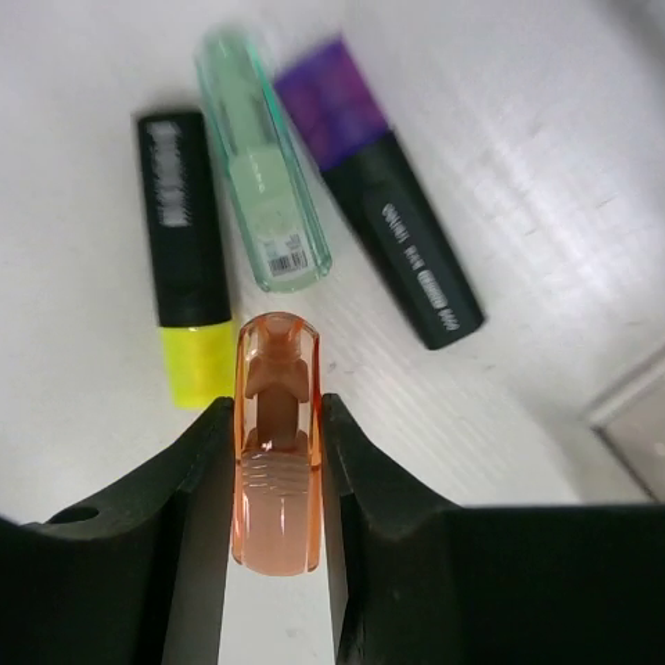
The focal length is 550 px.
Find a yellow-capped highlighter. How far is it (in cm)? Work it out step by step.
Location: (175, 158)
Edges: (153, 264), (221, 254)
Size in pixels = √((221 − 153)² + (264 − 254)²) = 69 px
Real size ≈ 2.4 cm
Distance = focal length × real size / size in pixels = 550 × 2.4 / 69 = 19.1 cm
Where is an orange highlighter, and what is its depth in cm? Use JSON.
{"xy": [276, 516], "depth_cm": 15.7}
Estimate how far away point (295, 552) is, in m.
0.162
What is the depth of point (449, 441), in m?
0.213
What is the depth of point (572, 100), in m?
0.172
